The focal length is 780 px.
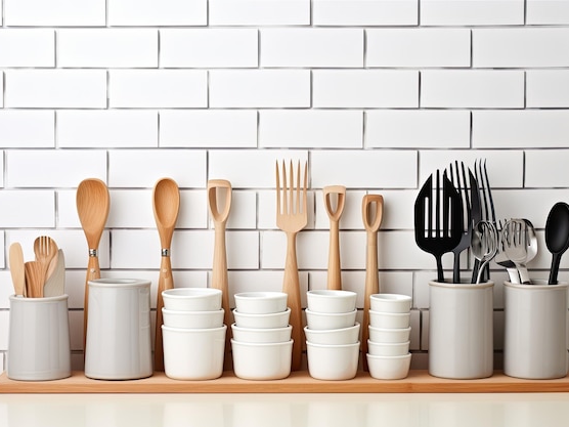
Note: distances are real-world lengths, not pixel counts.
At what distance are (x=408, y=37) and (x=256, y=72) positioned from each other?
30cm

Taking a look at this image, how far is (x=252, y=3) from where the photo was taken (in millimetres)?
1499

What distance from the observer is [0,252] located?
59.3 inches

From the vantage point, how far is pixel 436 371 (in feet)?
4.57

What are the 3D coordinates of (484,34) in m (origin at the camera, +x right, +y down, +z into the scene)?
(0.38, -0.34, 1.50)

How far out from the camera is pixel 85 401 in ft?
4.27

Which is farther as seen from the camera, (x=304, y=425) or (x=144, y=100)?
(x=144, y=100)

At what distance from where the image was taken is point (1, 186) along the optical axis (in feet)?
4.94

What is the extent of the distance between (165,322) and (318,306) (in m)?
0.27

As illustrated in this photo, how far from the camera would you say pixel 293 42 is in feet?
4.91

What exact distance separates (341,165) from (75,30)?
0.57 metres

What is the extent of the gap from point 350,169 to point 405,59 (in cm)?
24

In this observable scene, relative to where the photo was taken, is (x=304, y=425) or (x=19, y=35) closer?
(x=304, y=425)

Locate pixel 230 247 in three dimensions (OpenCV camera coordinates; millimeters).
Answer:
(-103, 65, 1505)

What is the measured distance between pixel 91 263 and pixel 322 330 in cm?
45

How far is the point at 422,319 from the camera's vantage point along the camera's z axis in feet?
4.93

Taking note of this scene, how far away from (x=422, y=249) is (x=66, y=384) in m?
0.68

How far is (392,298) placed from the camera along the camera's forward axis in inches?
56.4

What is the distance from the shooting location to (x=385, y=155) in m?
1.50

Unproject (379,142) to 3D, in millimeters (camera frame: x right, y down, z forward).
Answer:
(182, -136, 1500)
